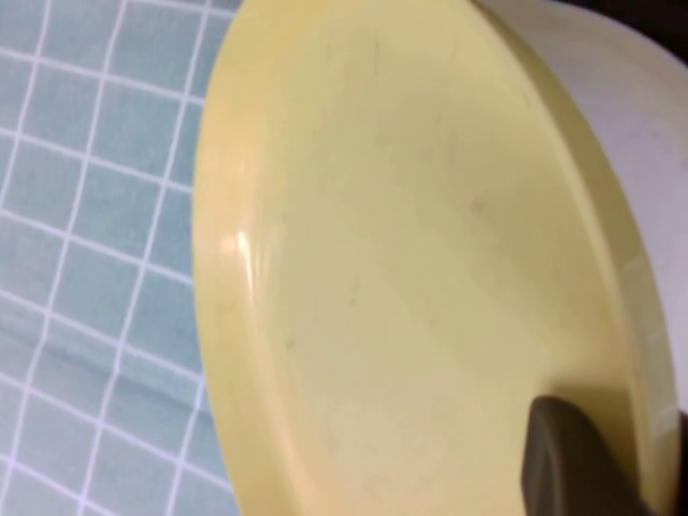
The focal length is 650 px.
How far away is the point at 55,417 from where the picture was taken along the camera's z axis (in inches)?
14.00

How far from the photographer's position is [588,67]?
0.727 ft

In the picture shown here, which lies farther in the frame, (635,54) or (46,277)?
(46,277)

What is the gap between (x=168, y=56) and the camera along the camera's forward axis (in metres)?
0.327

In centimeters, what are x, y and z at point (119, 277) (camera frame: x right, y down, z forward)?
(-11.2, 0.7, 34.0)

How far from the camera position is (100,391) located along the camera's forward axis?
1.131 feet

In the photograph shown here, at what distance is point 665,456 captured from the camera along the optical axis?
9.7cm

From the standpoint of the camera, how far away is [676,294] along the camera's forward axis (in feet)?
0.707

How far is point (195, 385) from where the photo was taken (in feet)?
1.057

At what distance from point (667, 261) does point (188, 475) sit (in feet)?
0.774

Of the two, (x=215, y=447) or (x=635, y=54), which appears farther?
(x=215, y=447)

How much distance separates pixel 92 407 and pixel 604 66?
290 millimetres

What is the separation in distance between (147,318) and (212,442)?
0.232ft

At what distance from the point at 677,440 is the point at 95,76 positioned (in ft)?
1.081

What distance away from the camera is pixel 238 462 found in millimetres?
235

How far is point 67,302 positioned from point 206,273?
0.505 feet

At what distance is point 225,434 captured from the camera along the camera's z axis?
237 mm

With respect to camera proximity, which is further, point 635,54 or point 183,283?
point 183,283

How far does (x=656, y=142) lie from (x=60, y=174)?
29.0 centimetres

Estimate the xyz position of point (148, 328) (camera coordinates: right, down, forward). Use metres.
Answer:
(-0.095, 0.032, 0.333)

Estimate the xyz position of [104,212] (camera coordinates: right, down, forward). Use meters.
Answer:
(-0.121, -0.028, 0.343)
